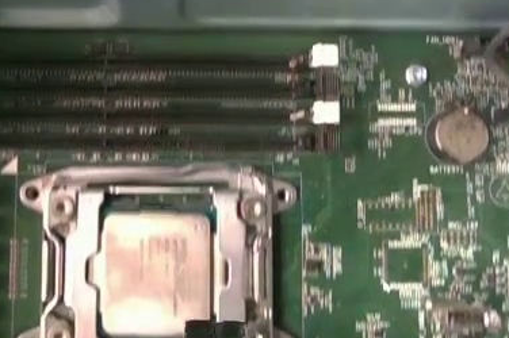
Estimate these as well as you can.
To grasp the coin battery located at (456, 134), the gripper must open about 2.3 cm.
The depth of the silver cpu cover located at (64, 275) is 19.4 cm.
